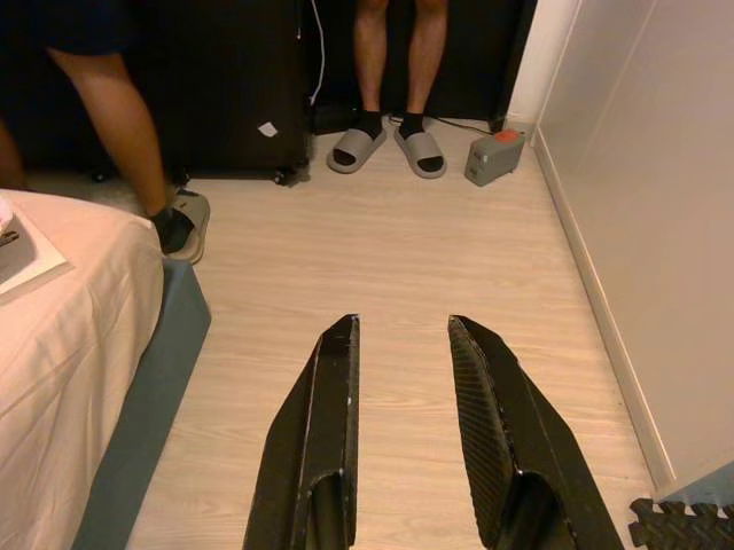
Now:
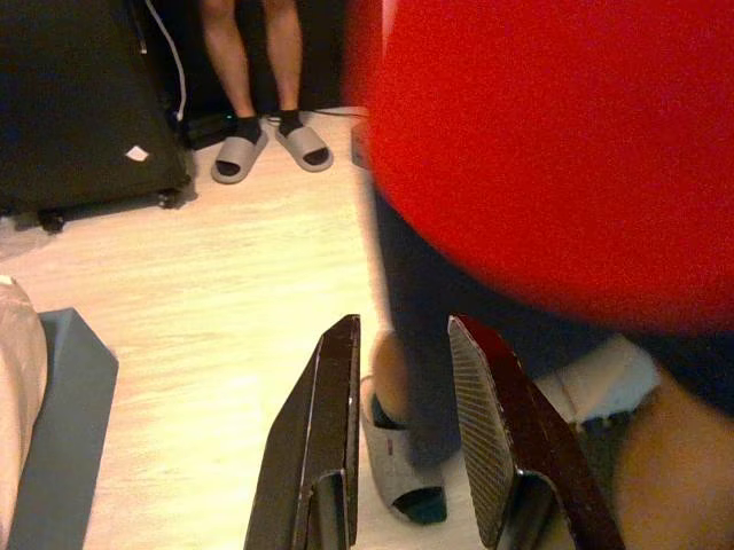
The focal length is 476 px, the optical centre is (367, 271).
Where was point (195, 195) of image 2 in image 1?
[307, 177]
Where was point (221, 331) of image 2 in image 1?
[308, 313]
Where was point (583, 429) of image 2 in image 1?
[660, 510]
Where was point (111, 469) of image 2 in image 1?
[188, 414]
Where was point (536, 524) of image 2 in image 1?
on the gripper
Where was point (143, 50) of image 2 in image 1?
[298, 36]
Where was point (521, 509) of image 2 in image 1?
on the gripper
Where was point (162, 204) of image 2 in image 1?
[277, 180]
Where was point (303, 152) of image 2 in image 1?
[418, 157]
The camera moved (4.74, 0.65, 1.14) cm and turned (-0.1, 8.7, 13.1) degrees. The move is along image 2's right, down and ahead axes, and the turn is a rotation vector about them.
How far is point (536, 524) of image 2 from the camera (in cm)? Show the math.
In image 1: it moves with the camera, so can't triangulate
Depth by eye: about 6.7 cm
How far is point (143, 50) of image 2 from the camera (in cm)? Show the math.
In image 1: (298, 36)
Lens distortion: small
Without the rotation = (298, 36) rotated by (0.1, -8.7, -13.1) degrees = (168, 56)
Shift in x = 168 - 143 = 25 px
Pixels from centre = 168 - 367 = -199 px
Depth = (focal length * move right - pixels from centre * move ahead) / shift = (476 * 4.74 - (-199) * 1.14) / 25 = (2256.24 - (-226.86)) / 25 = 2483.1 / 25 = 99.3 cm
